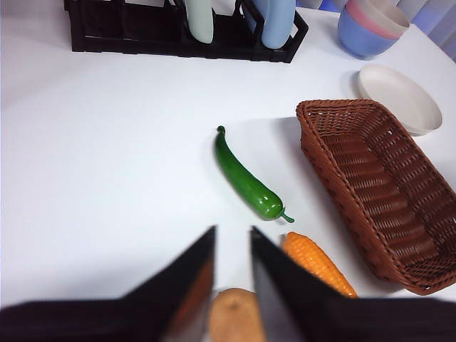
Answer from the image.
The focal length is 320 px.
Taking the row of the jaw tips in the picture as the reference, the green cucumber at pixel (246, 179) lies above it.
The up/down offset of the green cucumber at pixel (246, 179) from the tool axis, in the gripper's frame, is 3.1 in down.
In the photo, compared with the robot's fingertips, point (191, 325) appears lower.
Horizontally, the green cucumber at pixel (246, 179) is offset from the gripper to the right.
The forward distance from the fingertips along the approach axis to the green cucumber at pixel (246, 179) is 10.3 in.
